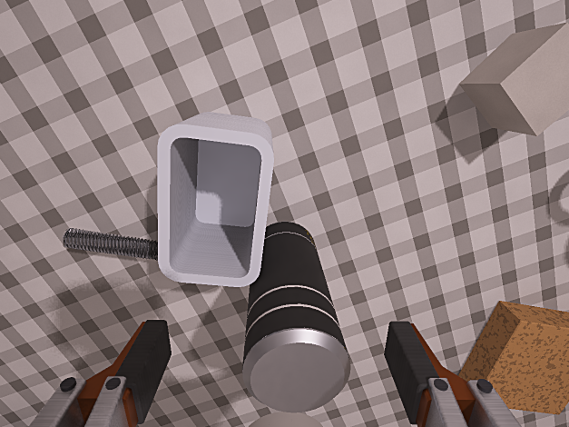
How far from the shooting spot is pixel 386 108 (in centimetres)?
24.1

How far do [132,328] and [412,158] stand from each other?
28.9 centimetres

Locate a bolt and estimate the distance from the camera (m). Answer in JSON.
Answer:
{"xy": [110, 243], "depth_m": 0.246}

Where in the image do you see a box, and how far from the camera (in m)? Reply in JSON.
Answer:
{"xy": [525, 357], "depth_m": 0.300}

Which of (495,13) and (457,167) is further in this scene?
(457,167)

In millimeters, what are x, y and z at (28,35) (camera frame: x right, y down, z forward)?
(-168, -116, 212)

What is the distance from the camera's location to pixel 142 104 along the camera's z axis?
9.09 inches

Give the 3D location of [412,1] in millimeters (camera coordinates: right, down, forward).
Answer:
(85, -141, 216)

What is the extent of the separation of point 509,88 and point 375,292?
0.622 ft

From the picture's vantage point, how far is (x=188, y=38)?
217mm

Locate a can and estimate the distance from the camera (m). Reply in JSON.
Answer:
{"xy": [292, 327], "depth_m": 0.150}

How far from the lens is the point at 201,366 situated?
324mm

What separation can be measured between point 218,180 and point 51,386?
10.97 inches

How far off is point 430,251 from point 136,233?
0.830 ft

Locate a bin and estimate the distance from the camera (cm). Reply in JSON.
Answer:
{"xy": [213, 198], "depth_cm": 25.6}

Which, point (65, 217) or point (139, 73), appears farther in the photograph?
point (65, 217)

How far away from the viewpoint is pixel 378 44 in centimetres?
22.4

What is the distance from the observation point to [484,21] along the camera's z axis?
223 mm

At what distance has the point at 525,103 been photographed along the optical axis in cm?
20.0

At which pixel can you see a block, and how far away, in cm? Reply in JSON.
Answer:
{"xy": [525, 80], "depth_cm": 19.5}

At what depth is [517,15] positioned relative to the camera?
222mm

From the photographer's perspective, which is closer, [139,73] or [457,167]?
[139,73]
